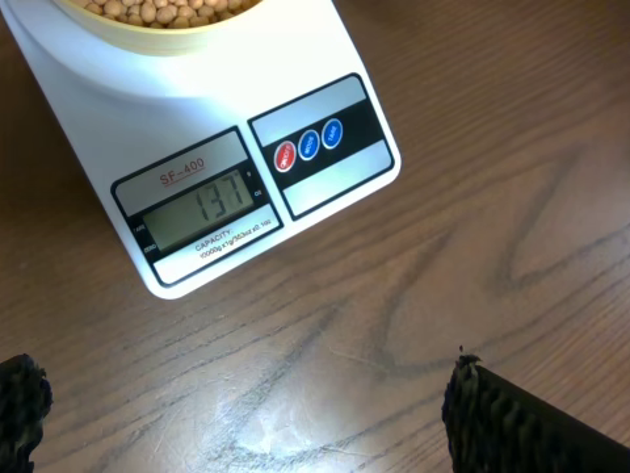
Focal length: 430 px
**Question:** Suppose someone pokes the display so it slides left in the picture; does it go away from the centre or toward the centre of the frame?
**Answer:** Away from the centre.

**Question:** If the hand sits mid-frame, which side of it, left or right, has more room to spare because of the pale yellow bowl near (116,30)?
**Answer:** Right.

